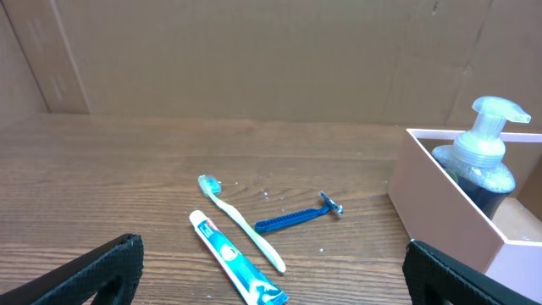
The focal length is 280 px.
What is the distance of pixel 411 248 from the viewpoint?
9.1 centimetres

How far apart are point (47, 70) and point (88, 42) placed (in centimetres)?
12.6

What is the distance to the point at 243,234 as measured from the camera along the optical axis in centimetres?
32.3

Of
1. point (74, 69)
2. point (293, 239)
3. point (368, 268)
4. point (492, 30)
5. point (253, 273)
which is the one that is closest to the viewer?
point (253, 273)

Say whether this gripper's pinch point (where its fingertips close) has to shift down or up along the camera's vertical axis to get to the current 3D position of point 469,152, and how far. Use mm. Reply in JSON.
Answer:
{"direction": "up", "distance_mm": 35}

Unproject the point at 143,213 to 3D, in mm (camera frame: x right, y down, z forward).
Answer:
(-166, 76, 352)

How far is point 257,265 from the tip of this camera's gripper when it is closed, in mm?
209

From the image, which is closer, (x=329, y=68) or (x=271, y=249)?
(x=271, y=249)

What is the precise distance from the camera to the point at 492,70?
553 millimetres

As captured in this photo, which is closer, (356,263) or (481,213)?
(481,213)

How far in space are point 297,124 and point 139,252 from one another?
1.731ft

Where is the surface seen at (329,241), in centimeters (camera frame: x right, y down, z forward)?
(6.6, 10.1, 31.7)

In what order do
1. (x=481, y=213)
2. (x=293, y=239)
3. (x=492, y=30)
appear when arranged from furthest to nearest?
1. (x=492, y=30)
2. (x=293, y=239)
3. (x=481, y=213)

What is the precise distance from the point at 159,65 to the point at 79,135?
21.0cm

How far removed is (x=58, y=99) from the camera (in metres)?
0.615

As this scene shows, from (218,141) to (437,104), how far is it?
0.472 meters

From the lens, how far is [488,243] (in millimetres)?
207

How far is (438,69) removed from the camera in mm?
554

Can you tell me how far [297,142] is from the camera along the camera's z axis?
20.76 inches

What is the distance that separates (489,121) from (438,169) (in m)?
0.061

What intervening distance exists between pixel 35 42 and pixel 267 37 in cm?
47.2

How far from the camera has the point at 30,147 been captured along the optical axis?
1.611 feet

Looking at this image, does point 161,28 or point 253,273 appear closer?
point 253,273

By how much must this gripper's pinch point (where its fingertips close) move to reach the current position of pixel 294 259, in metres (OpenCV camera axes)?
(0.024, 0.080, 0.199)

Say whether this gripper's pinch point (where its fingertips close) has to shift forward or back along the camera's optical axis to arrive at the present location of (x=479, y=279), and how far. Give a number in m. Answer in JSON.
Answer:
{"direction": "back", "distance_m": 0.029}

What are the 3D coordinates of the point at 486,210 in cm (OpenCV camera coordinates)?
(20.9, 5.6, 26.5)

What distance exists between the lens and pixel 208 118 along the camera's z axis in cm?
62.5
